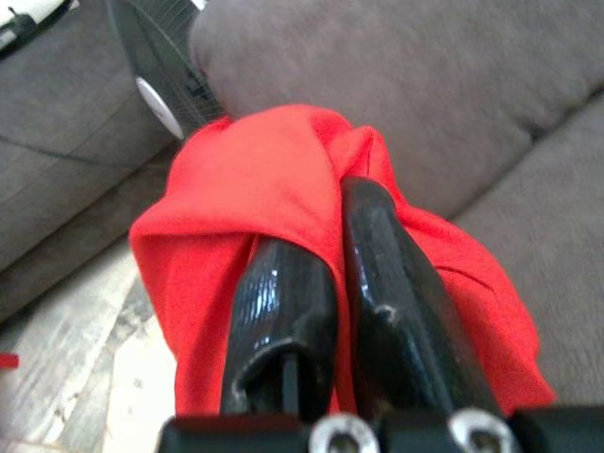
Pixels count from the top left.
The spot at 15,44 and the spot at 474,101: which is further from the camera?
The spot at 15,44.
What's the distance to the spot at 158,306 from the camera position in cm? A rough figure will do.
Roughly 11cm.
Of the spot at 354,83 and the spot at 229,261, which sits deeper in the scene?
The spot at 354,83.
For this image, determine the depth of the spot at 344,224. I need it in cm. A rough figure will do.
Roughly 7cm.
